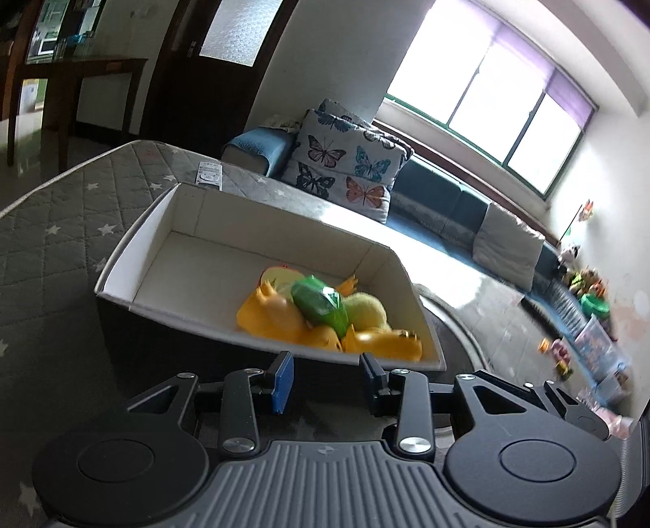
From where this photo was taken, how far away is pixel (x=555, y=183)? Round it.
roughly 2.3 m

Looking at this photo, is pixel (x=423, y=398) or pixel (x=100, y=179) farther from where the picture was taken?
pixel (x=100, y=179)

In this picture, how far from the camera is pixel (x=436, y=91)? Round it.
roughly 2.1 m

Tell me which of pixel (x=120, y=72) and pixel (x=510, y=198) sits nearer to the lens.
pixel (x=120, y=72)

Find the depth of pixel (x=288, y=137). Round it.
roughly 1.5 m

